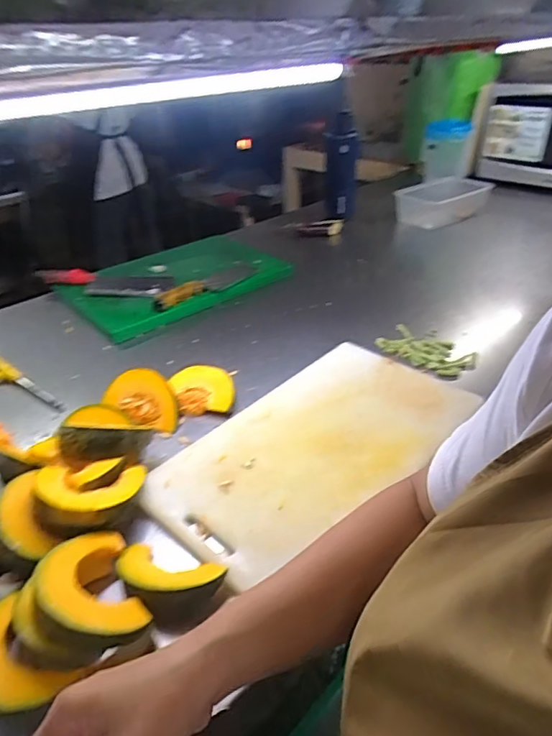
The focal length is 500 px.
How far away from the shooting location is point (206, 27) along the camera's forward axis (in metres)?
0.348

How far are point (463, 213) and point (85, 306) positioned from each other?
1.150 m

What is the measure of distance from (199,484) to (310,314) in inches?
20.49

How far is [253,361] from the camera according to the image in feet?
2.887

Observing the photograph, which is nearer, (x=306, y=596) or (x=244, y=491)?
(x=306, y=596)

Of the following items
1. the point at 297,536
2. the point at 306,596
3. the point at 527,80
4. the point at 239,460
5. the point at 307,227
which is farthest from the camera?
the point at 527,80

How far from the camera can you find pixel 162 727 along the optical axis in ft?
0.875

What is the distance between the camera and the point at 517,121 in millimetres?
1747

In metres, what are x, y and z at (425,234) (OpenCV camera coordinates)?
(0.444, -0.397, 1.503)

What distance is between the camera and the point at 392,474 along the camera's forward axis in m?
0.614

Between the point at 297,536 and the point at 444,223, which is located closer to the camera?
the point at 297,536

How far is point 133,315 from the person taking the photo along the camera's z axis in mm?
1001

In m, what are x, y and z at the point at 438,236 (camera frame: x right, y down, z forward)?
(0.478, -0.389, 1.488)

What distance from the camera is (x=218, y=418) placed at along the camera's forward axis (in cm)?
73.5

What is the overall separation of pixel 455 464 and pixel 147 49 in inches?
12.82

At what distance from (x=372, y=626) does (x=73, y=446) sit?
0.431 metres

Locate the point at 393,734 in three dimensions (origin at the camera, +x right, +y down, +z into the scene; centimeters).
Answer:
(5.2, 16.2, 22.2)

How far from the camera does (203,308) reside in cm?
104.5

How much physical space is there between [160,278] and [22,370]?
0.398 m

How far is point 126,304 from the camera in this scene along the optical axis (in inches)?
40.91

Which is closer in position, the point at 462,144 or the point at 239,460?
the point at 239,460

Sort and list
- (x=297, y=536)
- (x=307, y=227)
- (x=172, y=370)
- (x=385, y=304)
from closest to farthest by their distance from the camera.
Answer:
(x=297, y=536) < (x=172, y=370) < (x=385, y=304) < (x=307, y=227)

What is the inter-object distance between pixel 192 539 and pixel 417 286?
0.861 meters
